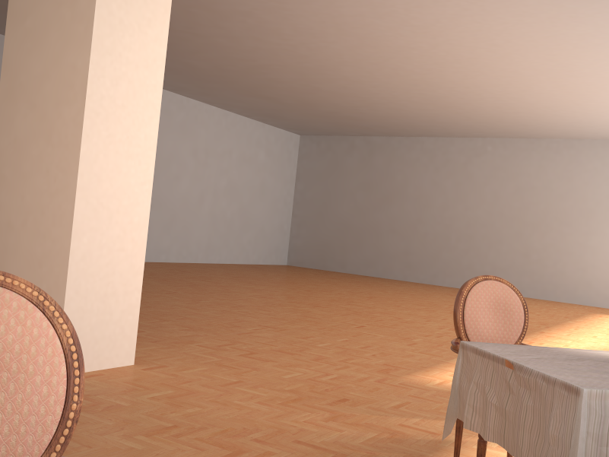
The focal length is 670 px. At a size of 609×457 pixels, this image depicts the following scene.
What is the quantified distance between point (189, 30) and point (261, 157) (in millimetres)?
8605

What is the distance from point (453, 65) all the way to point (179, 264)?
8085 millimetres

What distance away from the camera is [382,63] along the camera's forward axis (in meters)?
11.3

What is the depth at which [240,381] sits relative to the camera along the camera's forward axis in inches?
180

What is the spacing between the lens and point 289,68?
12.3 meters

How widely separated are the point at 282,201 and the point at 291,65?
330 inches

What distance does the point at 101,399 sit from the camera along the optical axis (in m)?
3.76

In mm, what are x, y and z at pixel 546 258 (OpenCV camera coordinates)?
(5979, 752, 16762)

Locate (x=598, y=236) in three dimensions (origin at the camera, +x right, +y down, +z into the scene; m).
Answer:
(7.02, 0.20, 16.18)

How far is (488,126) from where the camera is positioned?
52.8 feet

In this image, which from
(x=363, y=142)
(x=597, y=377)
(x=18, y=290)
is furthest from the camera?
(x=363, y=142)

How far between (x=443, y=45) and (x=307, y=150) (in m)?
10.7

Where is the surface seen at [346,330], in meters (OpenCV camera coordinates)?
(0.47, 1.15, 7.60)

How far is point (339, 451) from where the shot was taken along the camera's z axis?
3.30 metres

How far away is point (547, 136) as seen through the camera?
16622 mm

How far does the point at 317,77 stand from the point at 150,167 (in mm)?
8537

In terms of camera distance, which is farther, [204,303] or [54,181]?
[204,303]

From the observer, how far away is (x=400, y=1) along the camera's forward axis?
8.32 meters

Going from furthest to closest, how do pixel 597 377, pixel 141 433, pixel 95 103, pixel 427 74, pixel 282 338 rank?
pixel 427 74 > pixel 282 338 > pixel 95 103 > pixel 141 433 > pixel 597 377

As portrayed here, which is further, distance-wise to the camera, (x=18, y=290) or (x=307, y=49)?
(x=307, y=49)

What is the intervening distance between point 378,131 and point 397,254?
3.44 metres

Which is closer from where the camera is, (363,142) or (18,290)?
(18,290)

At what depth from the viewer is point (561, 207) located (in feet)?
54.6
